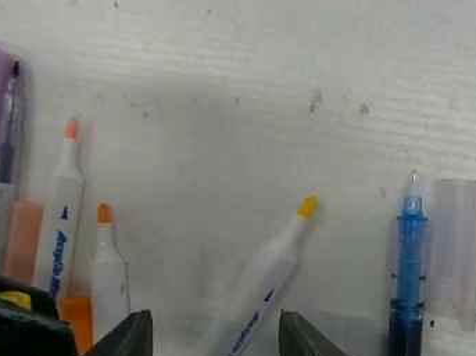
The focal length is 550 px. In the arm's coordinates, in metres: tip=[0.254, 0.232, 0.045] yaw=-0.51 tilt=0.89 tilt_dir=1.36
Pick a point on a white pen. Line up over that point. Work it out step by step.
White pen: at (261, 280)
Spot straight below the gripper: (248, 291)
Gap right in the image ~ 0.005 m
Gap up in the image ~ 0.004 m
Image right, in the arm's axes = (cos(yaw), sin(yaw)) = (cos(-0.51), sin(-0.51)) = (0.873, -0.488)
Image up, in the arm's axes = (-sin(yaw), cos(yaw)) = (0.488, 0.873)
Move = gap right * image right + gap up * image up = 0.005 * (0.873, -0.488) + 0.004 * (0.488, 0.873) = (0.006, 0.001) m
Target = tip + move = (0.254, 0.232) + (0.006, 0.001) = (0.260, 0.233) m
Distance to move = sqrt(0.006**2 + 0.001**2) = 0.006 m
Lined up before moving (within 0.02 m)? 0.006 < 0.02, so yes
